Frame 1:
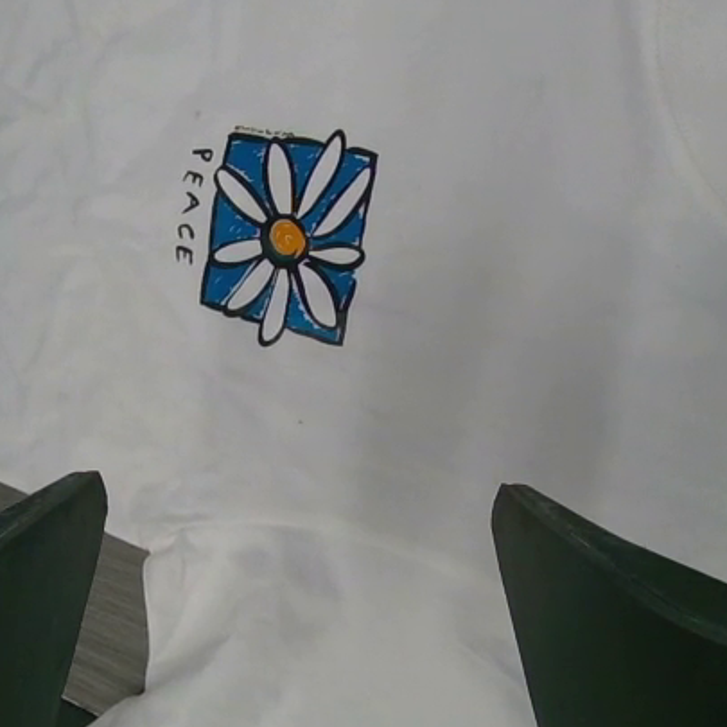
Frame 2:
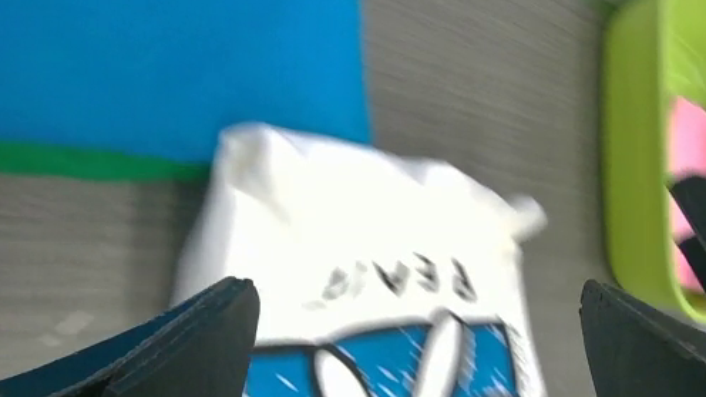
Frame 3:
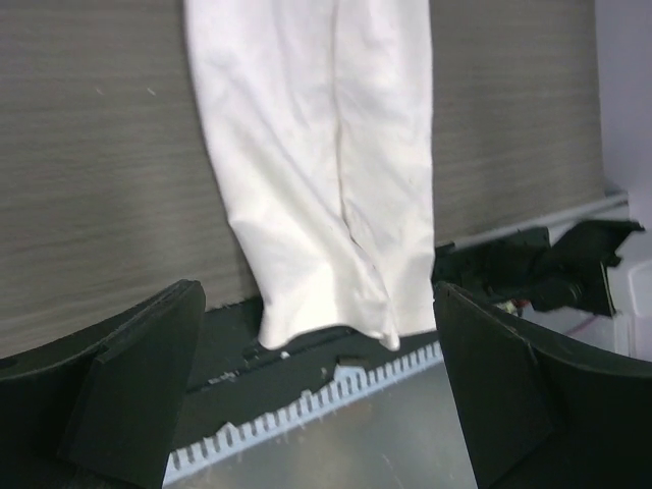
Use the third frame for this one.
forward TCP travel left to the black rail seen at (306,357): 0.07 m
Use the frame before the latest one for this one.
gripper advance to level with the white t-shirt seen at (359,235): 0.11 m
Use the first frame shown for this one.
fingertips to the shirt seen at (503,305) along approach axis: 0.10 m
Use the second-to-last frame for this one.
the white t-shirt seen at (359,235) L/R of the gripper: left
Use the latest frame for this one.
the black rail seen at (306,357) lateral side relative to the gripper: left
